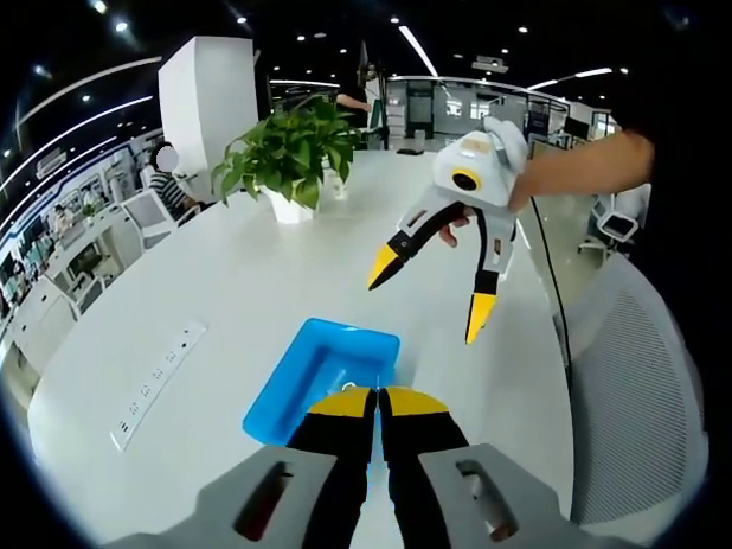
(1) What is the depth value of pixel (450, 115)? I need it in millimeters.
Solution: 4612 mm
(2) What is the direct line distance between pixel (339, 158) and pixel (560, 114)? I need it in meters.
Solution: 6.168 m
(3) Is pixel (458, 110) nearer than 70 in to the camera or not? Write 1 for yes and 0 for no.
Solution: 0
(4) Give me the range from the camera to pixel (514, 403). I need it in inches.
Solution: 9.3 in
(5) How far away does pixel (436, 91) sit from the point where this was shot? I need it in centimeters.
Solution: 439.6 cm
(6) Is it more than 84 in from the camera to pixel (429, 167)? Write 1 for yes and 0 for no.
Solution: 0
